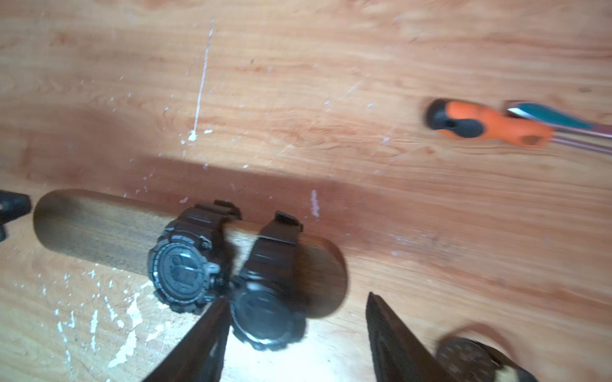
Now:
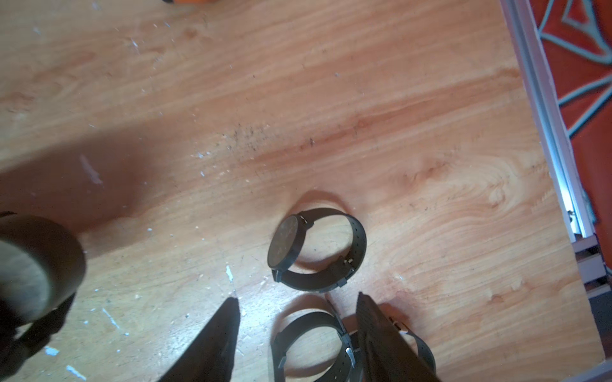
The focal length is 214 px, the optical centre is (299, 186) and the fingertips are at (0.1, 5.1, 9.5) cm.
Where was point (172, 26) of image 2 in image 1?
[418, 140]
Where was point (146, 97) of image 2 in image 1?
[377, 176]
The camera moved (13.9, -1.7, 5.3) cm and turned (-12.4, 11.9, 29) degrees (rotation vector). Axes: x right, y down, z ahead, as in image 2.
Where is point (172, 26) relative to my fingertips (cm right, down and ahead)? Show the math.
Same point in image 1: (418, 140)
Lens distortion: small
Corrected for the turn = (418, 140) rotated by (12.4, -11.9, -29) degrees = (327, 52)
Parallax in x = 327 − 172 = 155 px
Pixels from centre = 327 − 299 = 28 px
Depth = (focal length × move right − pixels from centre × move ahead) / parallax = (214 × 13.9 − 28 × 5.3) / 155 = (2974.6 − 148.4) / 155 = 2826.2 / 155 = 18.2 cm
Right of the camera ≈ -10.8 cm
Down from the camera ≈ -12.7 cm
From the fingertips = (right, down, depth) − fingertips = (-10.8, -12.7, 18.2) − (0.1, 5.1, 9.5) = (-10.9, -17.8, 8.7) cm
Would the fingertips close on that exact spot? no
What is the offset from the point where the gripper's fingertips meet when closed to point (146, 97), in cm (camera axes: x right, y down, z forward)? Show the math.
Same point in image 1: (377, 176)
Lens distortion: small
Corrected for the turn = (377, 176) rotated by (12.4, -11.9, -29) degrees = (308, 105)
Parallax in x = 308 − 146 = 162 px
Pixels from centre = 308 − 299 = 9 px
Depth = (focal length × move right − pixels from centre × move ahead) / parallax = (214 × 13.9 − 9 × 5.3) / 162 = (2974.6 − 47.7) / 162 = 2926.9 / 162 = 18.1 cm
Right of the camera ≈ -13.0 cm
Down from the camera ≈ -7.0 cm
From the fingertips = (right, down, depth) − fingertips = (-13.0, -7.0, 18.1) − (0.1, 5.1, 9.5) = (-13.1, -12.1, 8.6) cm
Would the fingertips close on that exact spot? no
